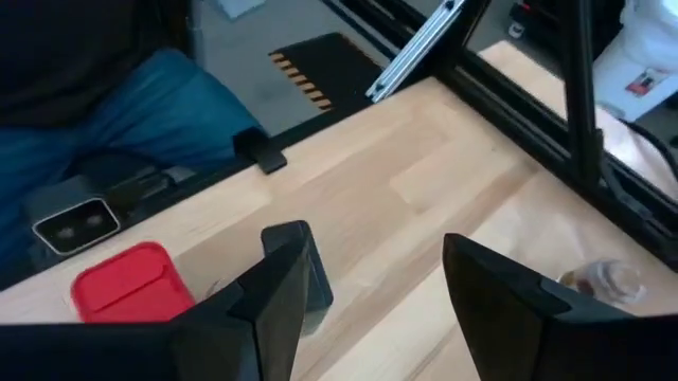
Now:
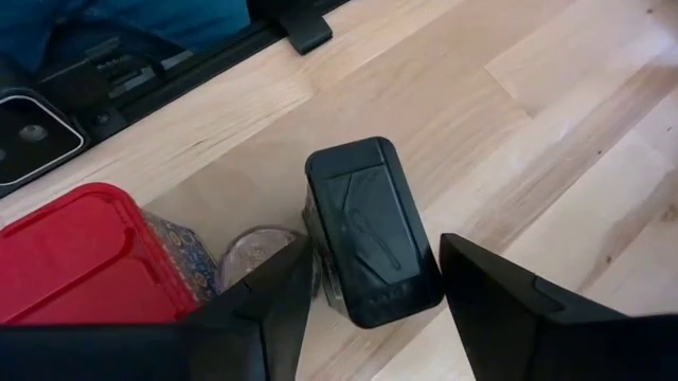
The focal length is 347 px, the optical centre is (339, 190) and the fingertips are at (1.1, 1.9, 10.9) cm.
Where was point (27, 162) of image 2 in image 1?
[85, 237]
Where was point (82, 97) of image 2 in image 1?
[126, 199]
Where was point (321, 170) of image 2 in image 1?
[268, 238]
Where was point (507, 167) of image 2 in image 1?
[403, 246]
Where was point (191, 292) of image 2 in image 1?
[192, 300]
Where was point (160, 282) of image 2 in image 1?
[178, 291]
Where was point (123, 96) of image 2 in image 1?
[148, 199]
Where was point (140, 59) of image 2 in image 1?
[162, 177]
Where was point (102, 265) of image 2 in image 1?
[149, 282]
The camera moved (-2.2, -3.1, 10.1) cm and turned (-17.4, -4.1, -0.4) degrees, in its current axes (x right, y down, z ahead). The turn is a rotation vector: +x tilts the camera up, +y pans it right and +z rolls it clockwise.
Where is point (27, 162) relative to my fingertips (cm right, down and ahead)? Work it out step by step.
In image 1: (85, 237)
Lens distortion: small
Without the rotation = (85, 237) rotated by (17.4, 4.1, 0.4) degrees = (120, 129)
Shift in x = 120 - 27 = 93 px
Pixels from centre = 120 - 339 = -219 px
Depth = (focal length * move right - pixels from centre * move ahead) / shift = (347 * (-2.2) - (-219) * 10.1) / 93 = (-763.4 - (-2211.9)) / 93 = 1448.5 / 93 = 15.6 cm
Right of the camera: about -14.3 cm
Down from the camera: about -1.3 cm
From the fingertips = (right, down, depth) - fingertips = (-14.3, -1.3, 15.6) - (1.1, 1.9, 10.9) = (-15.4, -3.2, 4.7) cm
Would the fingertips close on that exact spot? no
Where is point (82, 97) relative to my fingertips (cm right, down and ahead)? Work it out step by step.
In image 1: (126, 199)
Lens distortion: small
Without the rotation = (126, 199) rotated by (17.4, 4.1, 0.4) degrees = (152, 91)
Shift in x = 152 - 82 = 70 px
Pixels from centre = 152 - 339 = -187 px
Depth = (focal length * move right - pixels from centre * move ahead) / shift = (347 * (-2.2) - (-187) * 10.1) / 70 = (-763.4 - (-1888.7)) / 70 = 1125.3 / 70 = 16.1 cm
Right of the camera: about -12.1 cm
Down from the camera: about -4.3 cm
From the fingertips = (right, down, depth) - fingertips = (-12.1, -4.3, 16.1) - (1.1, 1.9, 10.9) = (-13.2, -6.2, 5.2) cm
Would the fingertips close on that exact spot? no
